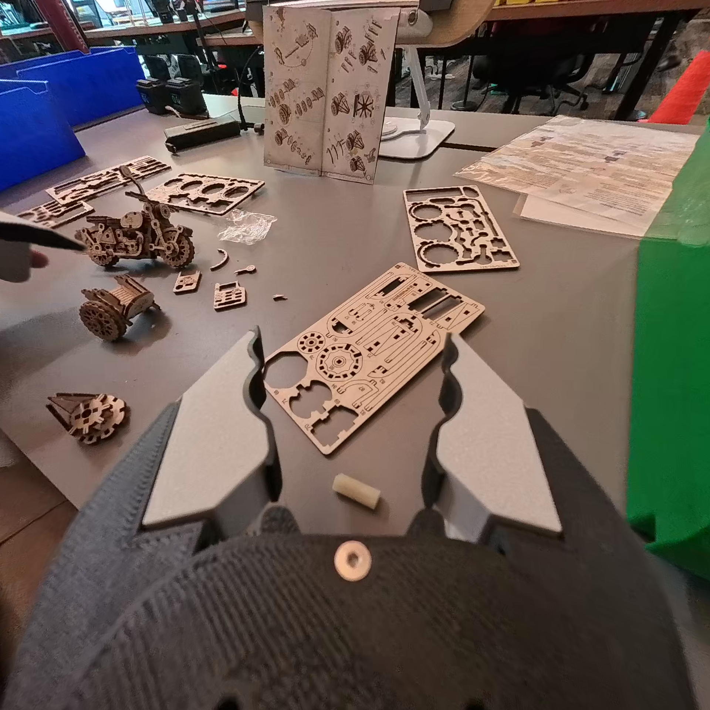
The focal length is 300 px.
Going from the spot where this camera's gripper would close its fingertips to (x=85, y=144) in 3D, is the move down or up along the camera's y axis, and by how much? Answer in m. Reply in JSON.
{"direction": "up", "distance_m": 0.418}

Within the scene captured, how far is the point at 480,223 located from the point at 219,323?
0.928 ft

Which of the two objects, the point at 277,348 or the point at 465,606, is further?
the point at 277,348

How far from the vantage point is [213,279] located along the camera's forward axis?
0.974ft

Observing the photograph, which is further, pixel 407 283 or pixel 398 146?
pixel 398 146

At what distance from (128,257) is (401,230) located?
0.950 ft

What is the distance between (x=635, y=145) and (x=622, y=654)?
0.598m

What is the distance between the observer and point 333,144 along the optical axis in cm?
40.0

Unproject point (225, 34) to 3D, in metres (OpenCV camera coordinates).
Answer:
(-0.753, -1.860, 1.730)

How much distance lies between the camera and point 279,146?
1.385 feet

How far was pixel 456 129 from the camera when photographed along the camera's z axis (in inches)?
19.62

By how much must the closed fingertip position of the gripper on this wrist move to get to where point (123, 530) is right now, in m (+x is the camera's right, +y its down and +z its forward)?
(-0.045, 0.048, -0.095)

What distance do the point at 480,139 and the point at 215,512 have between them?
23.33 inches

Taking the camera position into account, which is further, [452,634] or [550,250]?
[550,250]

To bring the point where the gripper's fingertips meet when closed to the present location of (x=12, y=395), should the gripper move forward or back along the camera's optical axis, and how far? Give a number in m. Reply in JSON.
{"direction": "forward", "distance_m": 0.074}

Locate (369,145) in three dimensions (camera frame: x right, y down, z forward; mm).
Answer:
(19, -267, 379)

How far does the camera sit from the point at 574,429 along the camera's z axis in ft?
0.582

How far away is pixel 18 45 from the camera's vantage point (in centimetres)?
261.5

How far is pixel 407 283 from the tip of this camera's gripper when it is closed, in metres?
0.126

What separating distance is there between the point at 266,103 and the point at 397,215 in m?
0.253

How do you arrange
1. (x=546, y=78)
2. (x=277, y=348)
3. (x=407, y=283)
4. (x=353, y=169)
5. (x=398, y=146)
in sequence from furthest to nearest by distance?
1. (x=546, y=78)
2. (x=398, y=146)
3. (x=353, y=169)
4. (x=407, y=283)
5. (x=277, y=348)

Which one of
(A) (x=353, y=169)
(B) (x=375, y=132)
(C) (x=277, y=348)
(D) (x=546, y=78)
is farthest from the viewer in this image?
(D) (x=546, y=78)

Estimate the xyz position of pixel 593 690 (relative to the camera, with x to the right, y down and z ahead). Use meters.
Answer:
(0.030, 0.043, 0.038)

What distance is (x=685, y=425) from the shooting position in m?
0.125

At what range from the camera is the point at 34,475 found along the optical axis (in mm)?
196

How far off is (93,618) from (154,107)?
3.264 ft

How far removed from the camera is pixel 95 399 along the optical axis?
0.198 m
